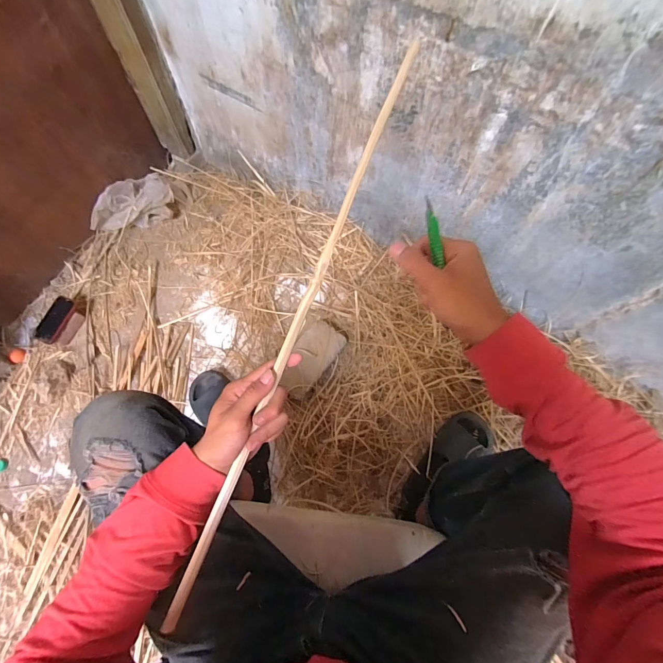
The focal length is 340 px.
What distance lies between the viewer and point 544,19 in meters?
0.488

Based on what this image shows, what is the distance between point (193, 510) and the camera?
0.346 metres

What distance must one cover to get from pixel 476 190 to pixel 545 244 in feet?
0.598

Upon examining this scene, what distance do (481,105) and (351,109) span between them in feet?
0.845

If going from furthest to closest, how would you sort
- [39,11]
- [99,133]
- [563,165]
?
[99,133] → [39,11] → [563,165]

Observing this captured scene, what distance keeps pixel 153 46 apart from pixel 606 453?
117.8 centimetres

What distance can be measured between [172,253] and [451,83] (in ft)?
2.724

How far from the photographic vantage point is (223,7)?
708mm

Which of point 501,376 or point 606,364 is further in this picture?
point 606,364

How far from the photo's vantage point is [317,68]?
0.704 meters

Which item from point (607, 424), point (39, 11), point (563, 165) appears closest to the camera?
point (607, 424)

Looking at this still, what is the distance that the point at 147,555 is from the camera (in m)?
0.327

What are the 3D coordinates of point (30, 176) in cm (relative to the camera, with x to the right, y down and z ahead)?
(-74.2, -37.5, 82.2)

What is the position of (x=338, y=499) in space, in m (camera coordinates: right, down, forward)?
(0.014, 0.410, 0.791)

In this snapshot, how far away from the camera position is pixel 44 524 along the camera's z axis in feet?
2.457

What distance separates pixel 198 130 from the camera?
1062 millimetres

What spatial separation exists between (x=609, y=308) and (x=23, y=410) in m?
1.455

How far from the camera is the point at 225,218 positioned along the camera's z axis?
1.065 m

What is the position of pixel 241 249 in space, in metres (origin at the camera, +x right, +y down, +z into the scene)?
(-0.274, -0.237, 1.023)

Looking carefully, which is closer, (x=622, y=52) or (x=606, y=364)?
(x=622, y=52)

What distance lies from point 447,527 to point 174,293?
0.911 metres

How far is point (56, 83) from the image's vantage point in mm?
793

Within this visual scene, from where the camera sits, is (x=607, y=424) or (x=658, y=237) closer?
(x=607, y=424)
